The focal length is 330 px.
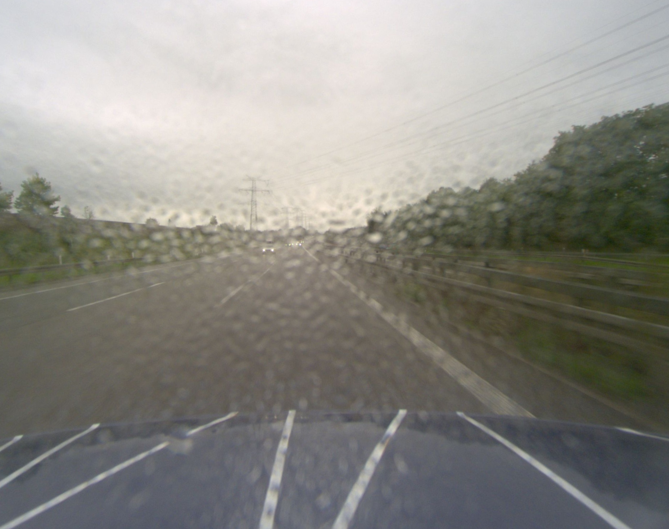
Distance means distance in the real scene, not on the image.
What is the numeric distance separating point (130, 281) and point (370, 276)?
1172 centimetres

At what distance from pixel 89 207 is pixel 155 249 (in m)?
11.6

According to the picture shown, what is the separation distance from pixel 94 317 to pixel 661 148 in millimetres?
57806

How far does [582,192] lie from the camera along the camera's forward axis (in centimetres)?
4535

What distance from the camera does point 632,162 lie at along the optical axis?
144 feet

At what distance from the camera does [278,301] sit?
9.35 metres

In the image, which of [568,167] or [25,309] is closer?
[25,309]

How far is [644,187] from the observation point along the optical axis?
4187 centimetres

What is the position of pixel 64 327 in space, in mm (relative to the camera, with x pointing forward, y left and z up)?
(6384, 5824, -1354)

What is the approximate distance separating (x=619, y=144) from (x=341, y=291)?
50.4m

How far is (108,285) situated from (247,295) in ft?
25.9

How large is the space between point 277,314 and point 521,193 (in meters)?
56.0

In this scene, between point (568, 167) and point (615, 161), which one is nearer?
point (615, 161)

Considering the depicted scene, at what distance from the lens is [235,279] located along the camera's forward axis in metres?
14.8

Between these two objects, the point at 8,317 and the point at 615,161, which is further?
the point at 615,161

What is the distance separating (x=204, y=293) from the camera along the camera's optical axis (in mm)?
10886

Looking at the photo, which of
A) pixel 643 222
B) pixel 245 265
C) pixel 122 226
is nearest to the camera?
pixel 245 265

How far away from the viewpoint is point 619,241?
4317 centimetres

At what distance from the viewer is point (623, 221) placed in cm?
4152

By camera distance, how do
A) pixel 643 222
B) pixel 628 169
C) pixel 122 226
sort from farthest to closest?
pixel 122 226 > pixel 628 169 > pixel 643 222

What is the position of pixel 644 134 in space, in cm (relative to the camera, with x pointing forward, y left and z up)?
(4296, -3574, 1539)

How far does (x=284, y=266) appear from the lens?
2244 centimetres

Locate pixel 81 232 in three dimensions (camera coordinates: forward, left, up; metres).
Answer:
(38.64, 33.39, 4.12)
